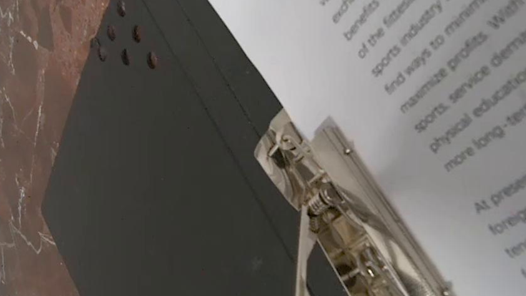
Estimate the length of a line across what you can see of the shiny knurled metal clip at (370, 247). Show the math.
Actual size ≈ 2.7 cm
Edge pixels: (335, 270), (404, 225)
Size in the image = √((404 - 335)² + (270 - 225)²) = 82 px
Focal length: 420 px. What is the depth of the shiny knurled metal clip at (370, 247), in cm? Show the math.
Depth = focal length · actual size / size in the image = 420 · 2.7 / 82 = 13.8 cm
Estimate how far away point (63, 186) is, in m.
0.303
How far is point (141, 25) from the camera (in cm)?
19.5
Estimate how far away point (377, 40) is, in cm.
11.7
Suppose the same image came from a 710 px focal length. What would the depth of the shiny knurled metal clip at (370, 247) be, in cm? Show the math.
Depth = focal length · actual size / size in the image = 710 · 2.7 / 82 = 23.4 cm
